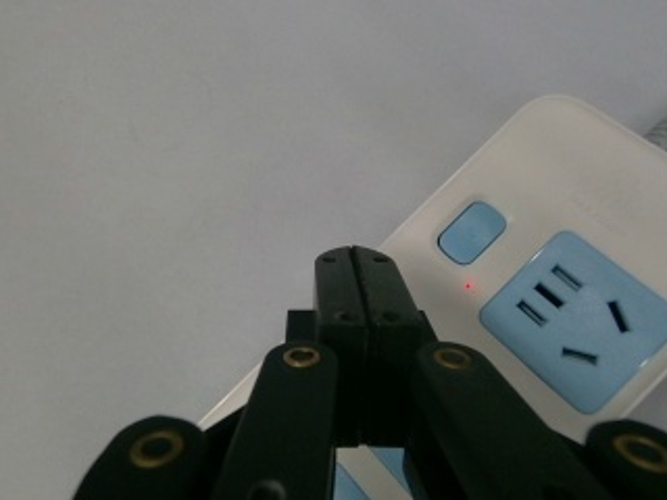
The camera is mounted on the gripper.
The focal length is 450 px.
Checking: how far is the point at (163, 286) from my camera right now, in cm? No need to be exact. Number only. 17
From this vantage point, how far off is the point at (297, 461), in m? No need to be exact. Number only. 0.05
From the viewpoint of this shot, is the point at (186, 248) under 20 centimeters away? yes
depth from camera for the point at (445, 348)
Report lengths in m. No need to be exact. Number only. 0.07
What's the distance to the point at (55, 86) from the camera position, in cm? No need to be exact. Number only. 21
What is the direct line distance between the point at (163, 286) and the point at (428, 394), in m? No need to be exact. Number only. 0.13
